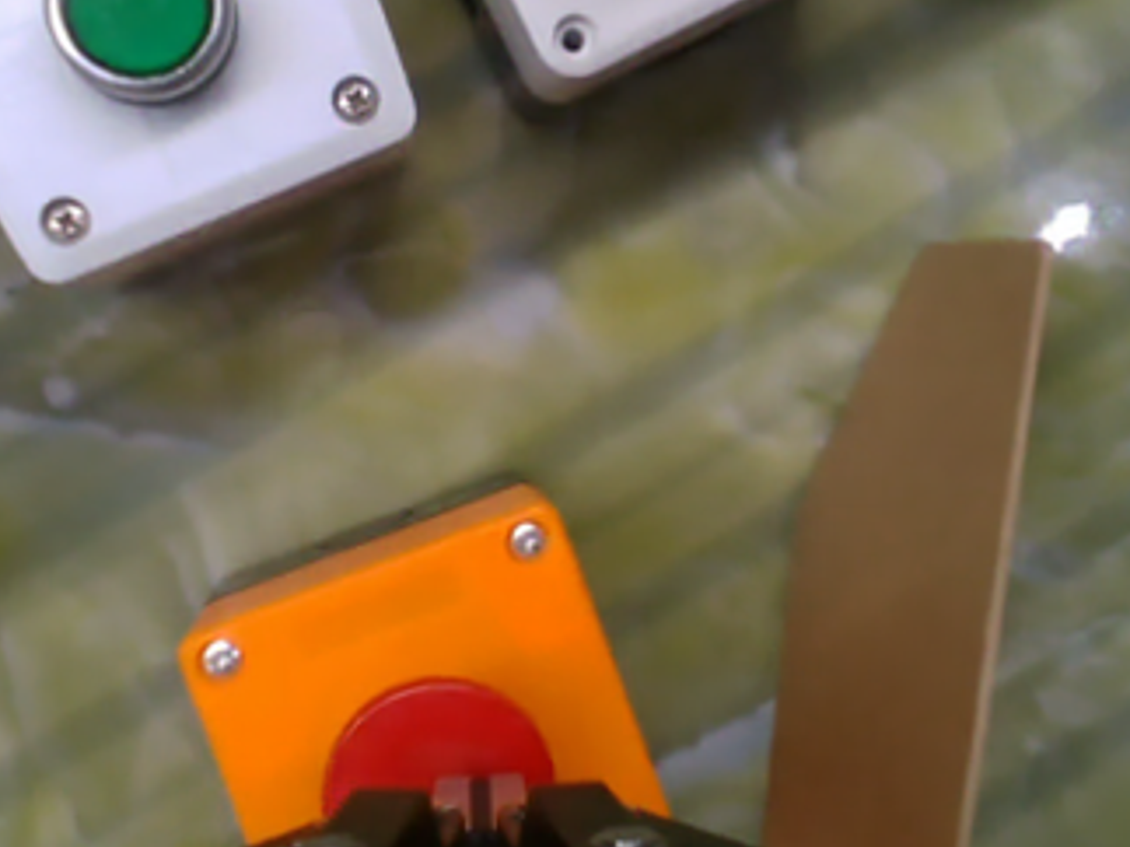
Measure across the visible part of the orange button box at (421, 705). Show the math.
Actual span: about 7.1 cm
Edges: (225, 778), (605, 637)
Span in the image = sqrt((605 - 225)^2 + (778 - 637)^2) = 405 px
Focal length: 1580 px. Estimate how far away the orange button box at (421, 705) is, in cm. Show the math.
Distance from the camera = focal length * actual span / span in the image = 1580 * 7.1 / 405 = 27.7 cm
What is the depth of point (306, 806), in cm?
27.9
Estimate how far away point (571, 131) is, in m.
0.343
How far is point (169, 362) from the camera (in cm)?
33.8
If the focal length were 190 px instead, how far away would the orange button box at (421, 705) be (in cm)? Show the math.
Distance from the camera = focal length * actual span / span in the image = 190 * 7.1 / 405 = 3.3 cm
